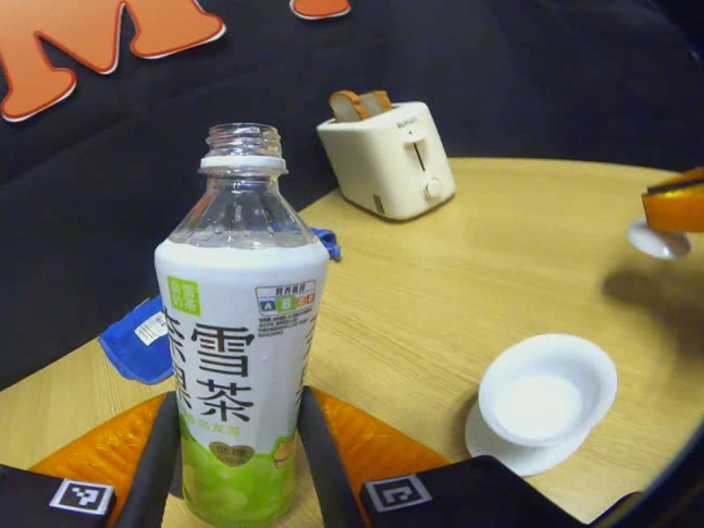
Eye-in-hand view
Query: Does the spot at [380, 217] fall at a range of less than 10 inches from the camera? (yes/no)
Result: no
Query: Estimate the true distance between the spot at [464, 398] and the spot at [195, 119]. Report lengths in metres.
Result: About 0.603 metres, straight-line.
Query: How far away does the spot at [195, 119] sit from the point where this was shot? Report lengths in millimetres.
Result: It's 517 millimetres away.
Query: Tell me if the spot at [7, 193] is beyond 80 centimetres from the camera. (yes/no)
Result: no
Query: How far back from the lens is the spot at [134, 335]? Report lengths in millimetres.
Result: About 401 millimetres from the camera.
